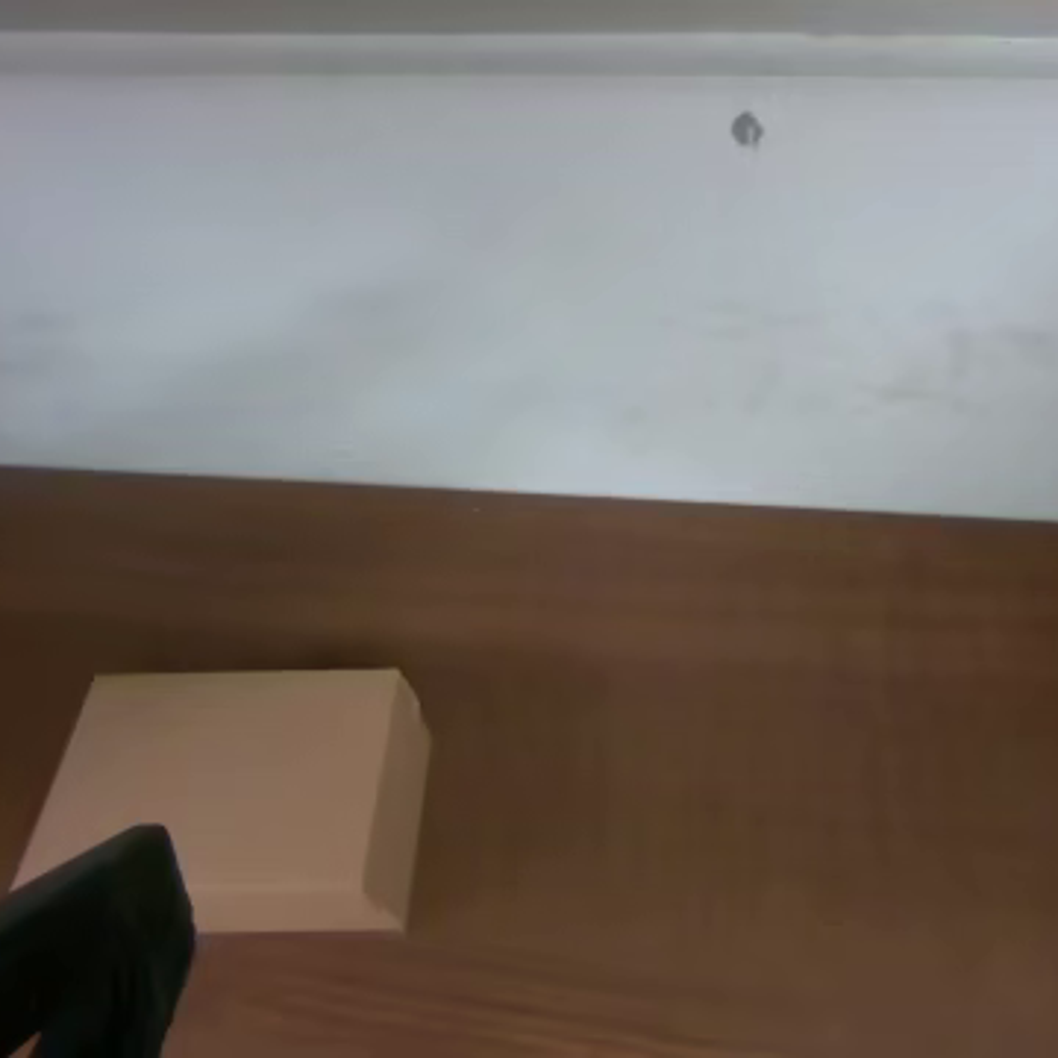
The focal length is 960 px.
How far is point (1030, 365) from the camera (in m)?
0.656
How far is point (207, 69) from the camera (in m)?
0.549
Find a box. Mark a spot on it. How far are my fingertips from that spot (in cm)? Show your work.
Where the fingertips would meet: pixel (647, 875), depth ≈ 9.5 cm
Box: pixel (268, 762), depth ≈ 56.2 cm
Forward = object depth - fingertip depth = 56.2 - 9.5 = 46.7 cm
Right of the fingertips ≈ -22.5 cm
Down from the fingertips ≈ 10.5 cm
Straight-line distance = √(forward² + right² + down²) = √(46.7² + (-22.5)² + 10.5²) = 52.9 cm
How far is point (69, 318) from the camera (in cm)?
71.6
